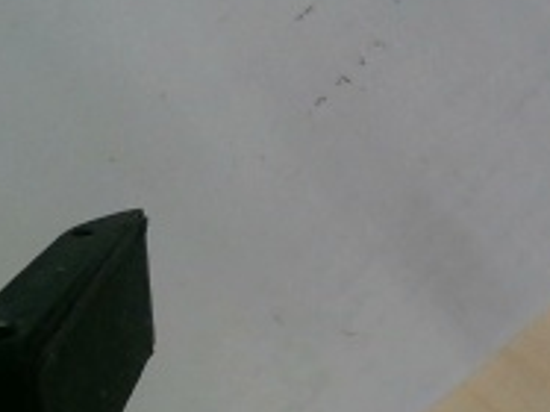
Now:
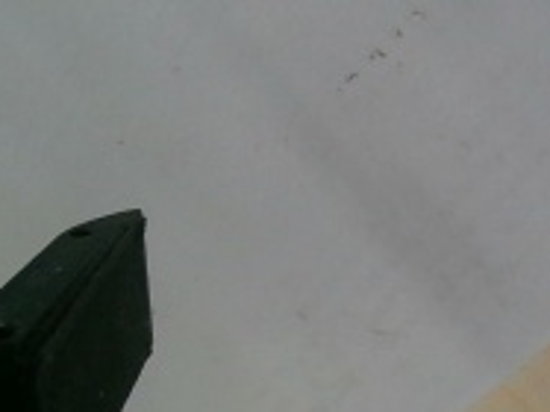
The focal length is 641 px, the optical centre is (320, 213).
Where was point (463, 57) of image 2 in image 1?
[420, 82]
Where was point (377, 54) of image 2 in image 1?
[343, 80]
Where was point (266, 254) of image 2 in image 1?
[244, 262]
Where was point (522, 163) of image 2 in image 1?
[475, 177]
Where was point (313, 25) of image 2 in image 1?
[285, 54]
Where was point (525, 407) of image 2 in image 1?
[488, 407]
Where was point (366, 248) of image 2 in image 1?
[335, 256]
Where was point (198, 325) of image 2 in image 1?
[182, 328]
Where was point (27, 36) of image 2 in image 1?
[29, 65]
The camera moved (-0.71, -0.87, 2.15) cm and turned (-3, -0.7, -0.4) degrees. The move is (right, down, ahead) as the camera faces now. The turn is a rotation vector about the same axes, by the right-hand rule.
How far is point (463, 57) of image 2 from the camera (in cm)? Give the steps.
Match in image 1: (420, 82)
Lens distortion: small
Corrected for the turn = (420, 82) rotated by (3, 0.7, 0.4) degrees = (430, 47)
Parallax in x = 430 − 463 = -33 px
Pixels from centre = 430 − 320 = 110 px
Depth = (focal length × move right − pixels from centre × move ahead) ÷ parallax = (641 × (-0.71) − 110 × 2.15) ÷ (-33) = (-455.11 − 236.5) ÷ (-33) = -691.61 ÷ (-33) = 21.0 cm
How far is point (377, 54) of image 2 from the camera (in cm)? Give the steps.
Match in image 1: (343, 80)
Lens distortion: small
Corrected for the turn = (343, 80) rotated by (3, 0.7, 0.4) degrees = (352, 45)
Parallax in x = 352 − 377 = -25 px
Pixels from centre = 352 − 320 = 32 px
Depth = (focal length × move right − pixels from centre × move ahead) ÷ parallax = (641 × (-0.71) − 32 × 2.15) ÷ (-25) = (-455.11 − 68.8) ÷ (-25) = -523.91 ÷ (-25) = 21.0 cm
